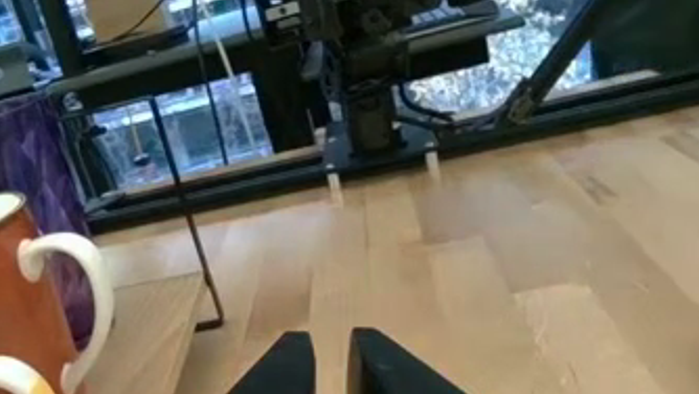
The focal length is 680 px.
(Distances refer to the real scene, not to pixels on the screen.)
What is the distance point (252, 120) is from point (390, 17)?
638 millimetres

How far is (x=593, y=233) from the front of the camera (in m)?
0.53

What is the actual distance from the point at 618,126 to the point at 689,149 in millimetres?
104

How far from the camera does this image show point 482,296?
18.66 inches

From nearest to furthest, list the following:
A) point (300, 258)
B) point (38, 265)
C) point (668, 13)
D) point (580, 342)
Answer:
point (38, 265)
point (580, 342)
point (300, 258)
point (668, 13)

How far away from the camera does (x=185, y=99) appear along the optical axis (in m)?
1.20

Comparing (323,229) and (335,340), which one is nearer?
(335,340)

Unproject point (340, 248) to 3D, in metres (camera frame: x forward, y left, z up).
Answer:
(0.600, 0.010, -0.046)

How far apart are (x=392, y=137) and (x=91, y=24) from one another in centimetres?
79.6

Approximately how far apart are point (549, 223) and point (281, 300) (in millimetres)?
222

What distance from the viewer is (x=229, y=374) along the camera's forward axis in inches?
17.36

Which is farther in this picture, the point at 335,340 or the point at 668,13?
the point at 668,13

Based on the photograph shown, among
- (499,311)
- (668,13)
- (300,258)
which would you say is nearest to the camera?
(499,311)

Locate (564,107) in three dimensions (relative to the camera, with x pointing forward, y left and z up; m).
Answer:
(0.784, -0.232, 0.096)

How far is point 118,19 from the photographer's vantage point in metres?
1.29

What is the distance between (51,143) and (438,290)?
0.930 ft

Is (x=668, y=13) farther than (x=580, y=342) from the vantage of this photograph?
Yes

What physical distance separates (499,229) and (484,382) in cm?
20.5

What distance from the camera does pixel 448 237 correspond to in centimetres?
57.3

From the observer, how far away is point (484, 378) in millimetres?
388

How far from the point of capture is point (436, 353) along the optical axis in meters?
0.42

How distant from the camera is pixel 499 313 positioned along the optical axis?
45.0 cm

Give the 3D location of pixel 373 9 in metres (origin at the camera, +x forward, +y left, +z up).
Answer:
(0.578, -0.018, 0.154)
